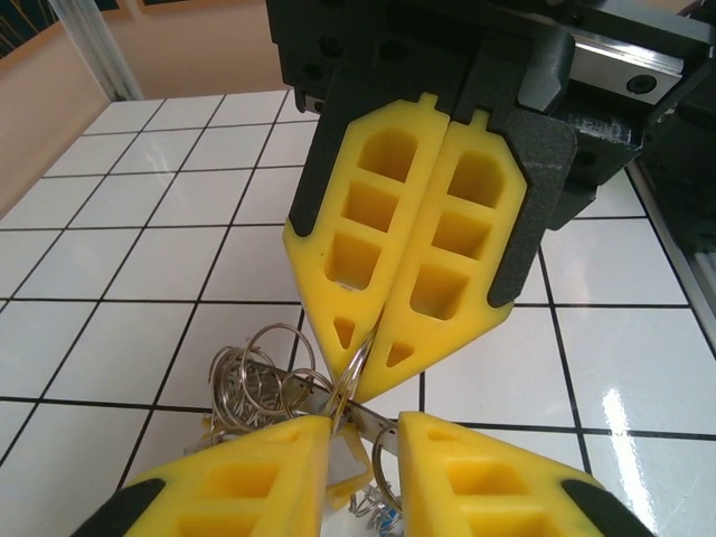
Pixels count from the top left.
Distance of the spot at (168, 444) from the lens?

approx. 0.310 m

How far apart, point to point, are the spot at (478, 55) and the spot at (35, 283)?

approx. 0.495 m

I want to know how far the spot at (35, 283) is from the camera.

approx. 0.439 m

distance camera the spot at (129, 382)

approx. 0.348 m

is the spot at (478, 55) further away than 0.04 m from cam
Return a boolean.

true

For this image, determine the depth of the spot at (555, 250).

approx. 0.382 m

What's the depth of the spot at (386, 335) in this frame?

approx. 0.093 m

